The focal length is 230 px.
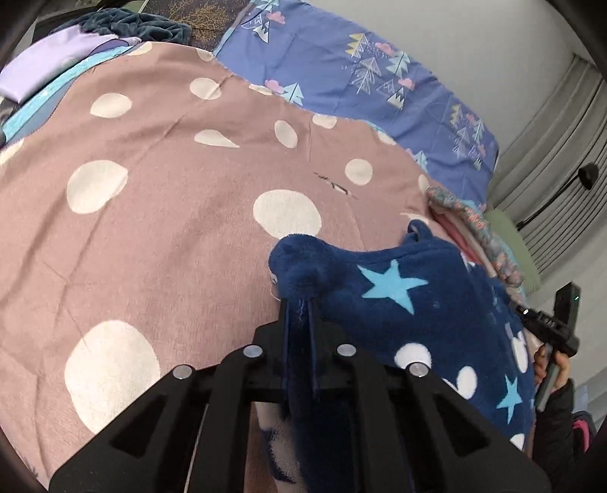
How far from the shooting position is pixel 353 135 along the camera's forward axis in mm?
567

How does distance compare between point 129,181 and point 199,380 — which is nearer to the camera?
point 199,380

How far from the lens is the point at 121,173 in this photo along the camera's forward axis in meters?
0.187

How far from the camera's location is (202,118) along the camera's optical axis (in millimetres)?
329

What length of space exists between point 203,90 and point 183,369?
49.1cm

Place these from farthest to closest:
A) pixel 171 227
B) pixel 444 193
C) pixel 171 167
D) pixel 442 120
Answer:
1. pixel 442 120
2. pixel 444 193
3. pixel 171 167
4. pixel 171 227

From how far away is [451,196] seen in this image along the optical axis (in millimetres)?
486

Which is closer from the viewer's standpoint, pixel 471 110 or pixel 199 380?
pixel 199 380

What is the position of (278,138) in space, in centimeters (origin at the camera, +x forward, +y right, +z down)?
(45.9, -4.9, -22.9)

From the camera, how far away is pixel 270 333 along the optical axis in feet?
0.321

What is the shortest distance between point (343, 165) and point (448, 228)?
0.978ft

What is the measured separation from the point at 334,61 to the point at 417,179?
56.4 centimetres

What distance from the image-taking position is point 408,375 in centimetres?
6.6

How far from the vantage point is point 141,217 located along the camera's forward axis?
17.7cm

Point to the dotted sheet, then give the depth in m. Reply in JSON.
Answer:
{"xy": [151, 227], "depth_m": 0.176}

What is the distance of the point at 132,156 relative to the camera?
0.682ft

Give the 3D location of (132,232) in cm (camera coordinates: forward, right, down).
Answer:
(16.5, -14.9, -1.2)

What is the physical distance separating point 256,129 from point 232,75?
0.706ft
